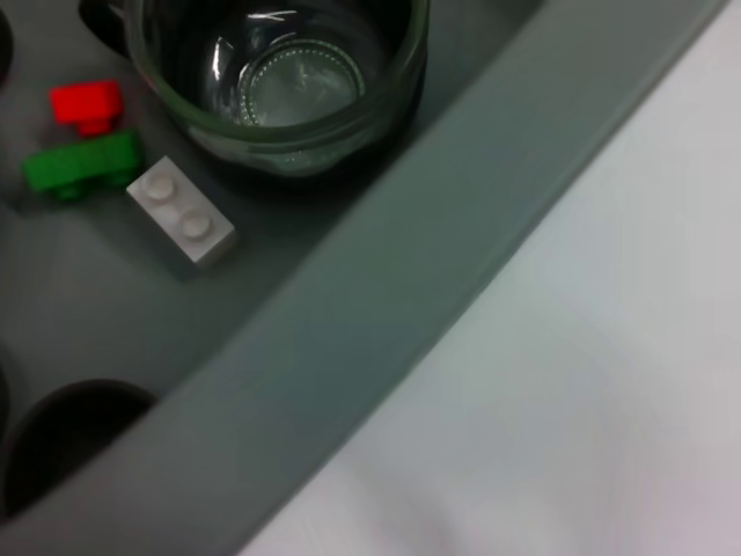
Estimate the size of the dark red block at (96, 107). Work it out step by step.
True span ≈ 2.0 cm
Opposite edges: (55, 114), (122, 104)
Apparent span = √((122 - 55)² + (114 - 104)²) = 68 px
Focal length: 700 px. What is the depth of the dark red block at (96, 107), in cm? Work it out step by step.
Distance from the camera = focal length × true span / apparent span = 700 × 2.0 / 68 = 20.6 cm
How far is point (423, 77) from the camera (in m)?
0.191
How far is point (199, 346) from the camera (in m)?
0.207
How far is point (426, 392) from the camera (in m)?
0.200
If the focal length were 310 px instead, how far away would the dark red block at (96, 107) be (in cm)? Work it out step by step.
Distance from the camera = focal length × true span / apparent span = 310 × 2.0 / 68 = 9.1 cm
